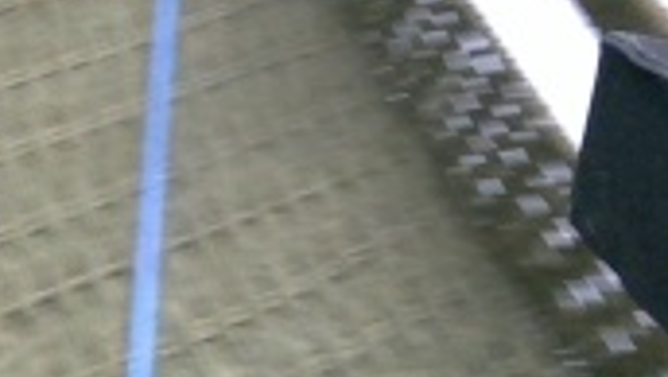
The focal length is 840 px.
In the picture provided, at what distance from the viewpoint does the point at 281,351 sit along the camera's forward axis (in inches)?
9.44

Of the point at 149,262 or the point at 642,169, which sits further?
the point at 149,262

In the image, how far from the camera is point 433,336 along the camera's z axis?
25.5cm

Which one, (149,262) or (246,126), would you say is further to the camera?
(246,126)

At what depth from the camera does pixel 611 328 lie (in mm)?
240

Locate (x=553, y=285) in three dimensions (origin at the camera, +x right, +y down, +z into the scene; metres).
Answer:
(0.062, 0.028, 0.254)

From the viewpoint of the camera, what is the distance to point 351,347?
246 mm

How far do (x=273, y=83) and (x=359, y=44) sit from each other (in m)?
0.034

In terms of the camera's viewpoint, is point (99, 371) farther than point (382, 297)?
No

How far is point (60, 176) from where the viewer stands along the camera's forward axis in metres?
0.245

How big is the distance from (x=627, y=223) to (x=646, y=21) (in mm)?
93

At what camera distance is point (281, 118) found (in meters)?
0.275

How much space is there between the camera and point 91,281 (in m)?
0.233

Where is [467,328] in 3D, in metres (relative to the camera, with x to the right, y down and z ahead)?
(0.039, 0.042, 0.259)

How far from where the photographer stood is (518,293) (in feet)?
0.871

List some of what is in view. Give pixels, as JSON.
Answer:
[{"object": "hanger", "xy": [145, 281]}]

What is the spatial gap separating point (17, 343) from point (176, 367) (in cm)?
4.4
